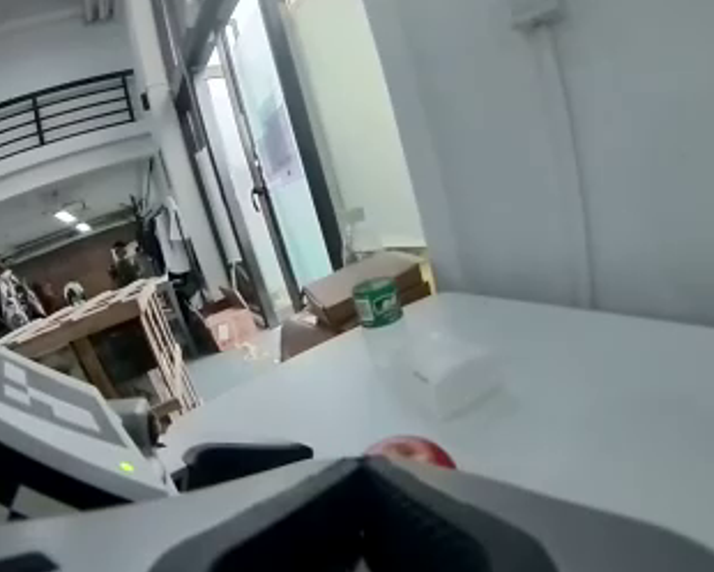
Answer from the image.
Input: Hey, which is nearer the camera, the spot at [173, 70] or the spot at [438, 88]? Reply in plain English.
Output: Between the spot at [173, 70] and the spot at [438, 88], the one closer to the camera is the spot at [438, 88].
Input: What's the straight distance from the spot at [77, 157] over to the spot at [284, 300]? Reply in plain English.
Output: The spot at [77, 157] and the spot at [284, 300] are 3.33 m apart.
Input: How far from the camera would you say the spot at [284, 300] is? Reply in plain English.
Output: The spot at [284, 300] sits 3.14 m from the camera.
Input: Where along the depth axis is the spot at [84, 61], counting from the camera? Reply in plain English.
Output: The z-distance from the camera to the spot at [84, 61] is 3.39 m.
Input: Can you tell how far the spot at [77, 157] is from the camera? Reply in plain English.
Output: The camera is separated from the spot at [77, 157] by 3.53 m.
